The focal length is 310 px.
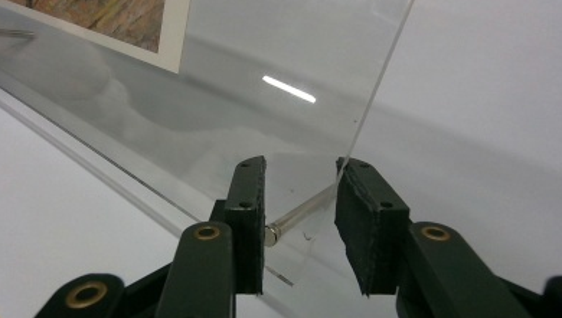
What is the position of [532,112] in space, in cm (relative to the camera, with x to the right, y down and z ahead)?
(14.7, -2.7, 18.6)

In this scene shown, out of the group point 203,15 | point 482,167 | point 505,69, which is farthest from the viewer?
point 203,15

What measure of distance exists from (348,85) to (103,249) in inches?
6.81

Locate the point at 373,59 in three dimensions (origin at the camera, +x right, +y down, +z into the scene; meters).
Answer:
(0.064, -0.069, 0.217)

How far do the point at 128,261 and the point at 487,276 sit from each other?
0.152 meters

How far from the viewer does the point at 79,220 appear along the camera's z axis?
0.555 feet

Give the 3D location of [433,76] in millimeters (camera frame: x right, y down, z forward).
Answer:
(101, -54, 209)

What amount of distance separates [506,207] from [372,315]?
86 mm

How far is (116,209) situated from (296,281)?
10.6 centimetres

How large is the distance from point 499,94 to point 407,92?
0.180 feet

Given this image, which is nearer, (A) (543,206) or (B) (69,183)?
(A) (543,206)

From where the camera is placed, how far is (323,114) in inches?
7.79

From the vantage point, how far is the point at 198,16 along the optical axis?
26.5 centimetres

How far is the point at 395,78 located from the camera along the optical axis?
0.693ft

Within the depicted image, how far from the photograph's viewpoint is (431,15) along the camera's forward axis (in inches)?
9.76

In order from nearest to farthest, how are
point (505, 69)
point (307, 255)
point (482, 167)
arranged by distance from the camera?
1. point (307, 255)
2. point (482, 167)
3. point (505, 69)

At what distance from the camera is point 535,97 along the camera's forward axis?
0.632ft

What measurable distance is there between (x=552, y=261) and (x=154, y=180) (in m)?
0.204

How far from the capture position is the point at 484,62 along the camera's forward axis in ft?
0.698

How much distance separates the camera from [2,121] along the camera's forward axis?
8.67 inches

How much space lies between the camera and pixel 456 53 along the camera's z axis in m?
0.220

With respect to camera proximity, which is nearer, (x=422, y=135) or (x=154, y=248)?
(x=154, y=248)
